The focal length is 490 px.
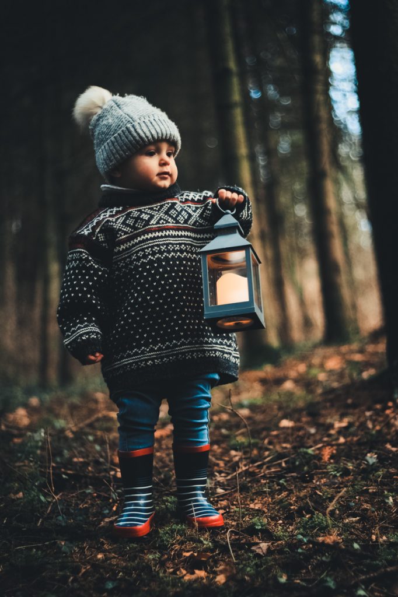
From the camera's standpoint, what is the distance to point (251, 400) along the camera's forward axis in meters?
4.80

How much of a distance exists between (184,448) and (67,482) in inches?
40.1

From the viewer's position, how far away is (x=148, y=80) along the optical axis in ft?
40.3

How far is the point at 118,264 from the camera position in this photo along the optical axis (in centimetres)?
261

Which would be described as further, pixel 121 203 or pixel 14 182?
pixel 14 182

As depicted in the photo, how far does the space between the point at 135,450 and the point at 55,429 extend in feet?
6.94

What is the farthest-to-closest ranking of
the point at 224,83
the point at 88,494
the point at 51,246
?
the point at 51,246, the point at 224,83, the point at 88,494

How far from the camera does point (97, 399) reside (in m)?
6.13

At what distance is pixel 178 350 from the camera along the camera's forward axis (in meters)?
2.46

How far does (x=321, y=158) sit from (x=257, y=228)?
6.43 feet

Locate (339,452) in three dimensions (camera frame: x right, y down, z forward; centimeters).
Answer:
(88, 97, 304)

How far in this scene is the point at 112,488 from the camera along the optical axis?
2920mm

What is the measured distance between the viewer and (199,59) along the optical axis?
40.0ft

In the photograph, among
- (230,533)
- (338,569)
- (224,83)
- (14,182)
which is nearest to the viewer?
(338,569)

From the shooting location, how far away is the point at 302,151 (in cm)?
1334

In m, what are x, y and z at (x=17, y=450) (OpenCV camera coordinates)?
(-1.29, 1.08, 3.46)

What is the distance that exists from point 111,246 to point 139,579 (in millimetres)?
1581

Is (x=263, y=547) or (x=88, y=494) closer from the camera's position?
(x=263, y=547)

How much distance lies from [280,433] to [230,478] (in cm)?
72

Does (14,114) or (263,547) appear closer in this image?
(263,547)

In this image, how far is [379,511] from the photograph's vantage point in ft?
7.72

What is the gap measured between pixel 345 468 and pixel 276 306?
900 centimetres

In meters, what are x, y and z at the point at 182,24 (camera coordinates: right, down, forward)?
(-0.39, -6.64, 11.80)
